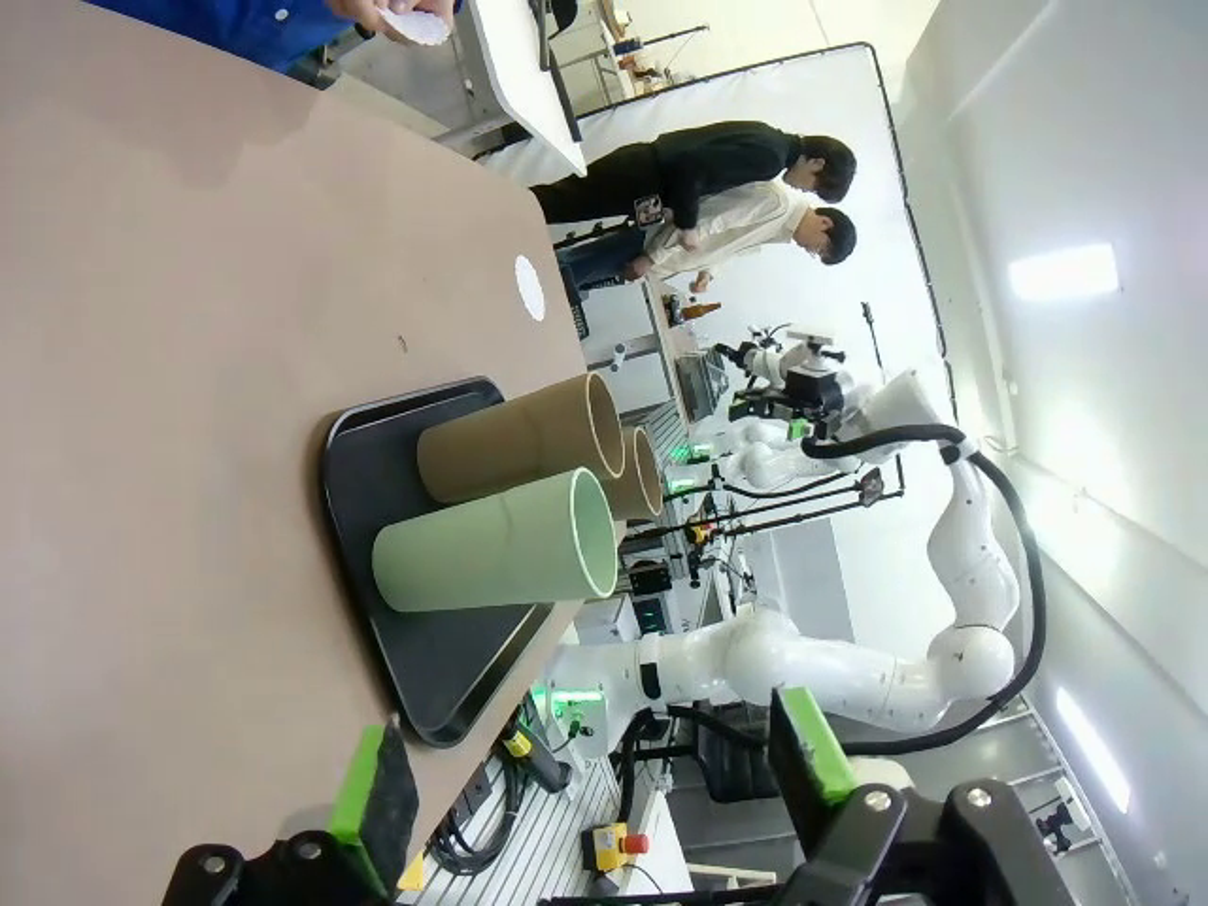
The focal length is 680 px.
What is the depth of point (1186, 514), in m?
2.20
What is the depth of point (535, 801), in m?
0.92
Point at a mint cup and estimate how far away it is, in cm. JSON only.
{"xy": [501, 561], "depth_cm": 41.3}
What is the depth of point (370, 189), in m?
0.57
